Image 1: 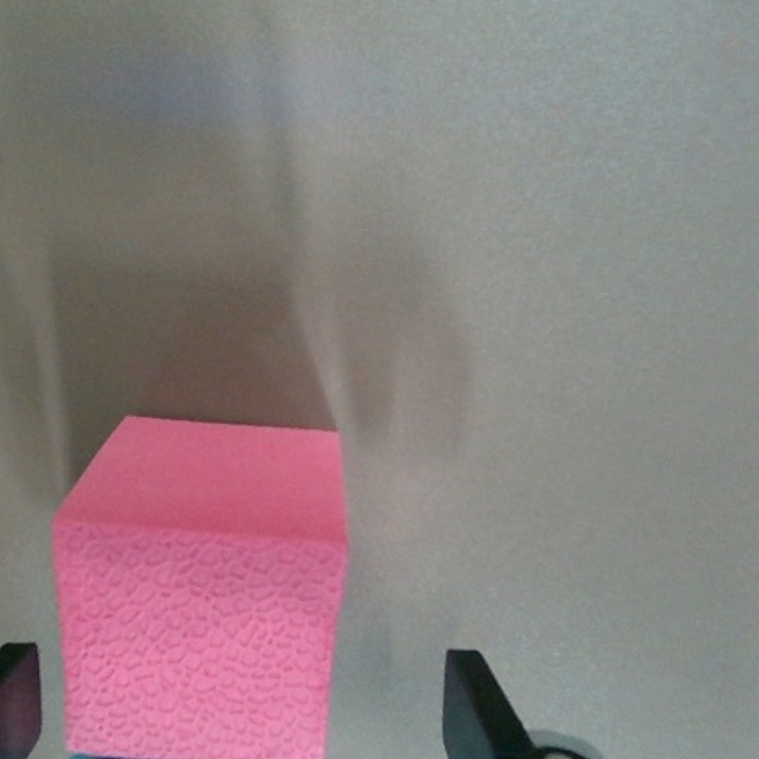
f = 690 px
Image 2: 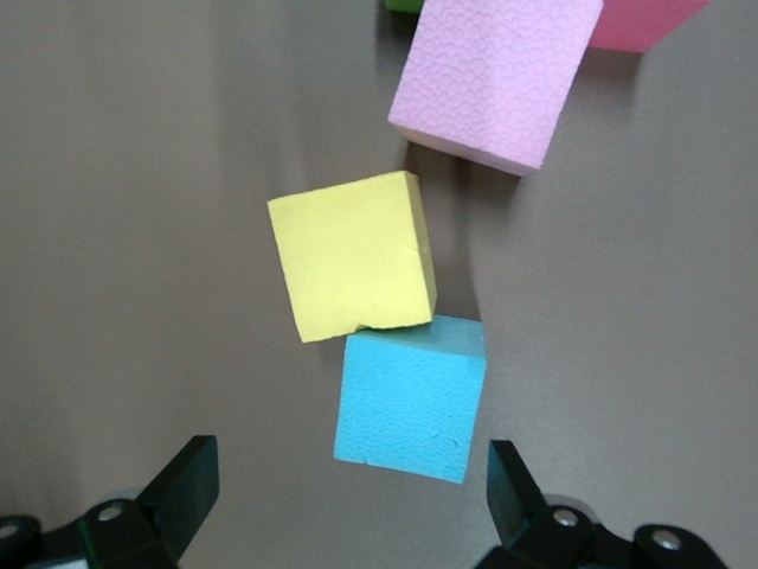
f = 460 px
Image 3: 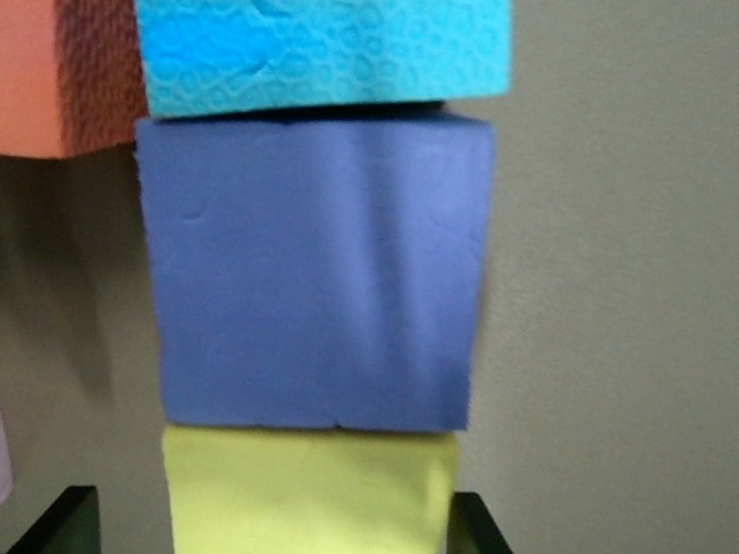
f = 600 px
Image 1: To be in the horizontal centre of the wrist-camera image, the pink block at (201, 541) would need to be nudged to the right.
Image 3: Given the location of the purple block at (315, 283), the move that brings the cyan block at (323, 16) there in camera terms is 0.001 metres to the left, 0.040 metres down and 0.019 metres forward.
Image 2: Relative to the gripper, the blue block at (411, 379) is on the right.
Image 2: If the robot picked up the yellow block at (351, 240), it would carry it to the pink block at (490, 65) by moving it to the right in the frame.
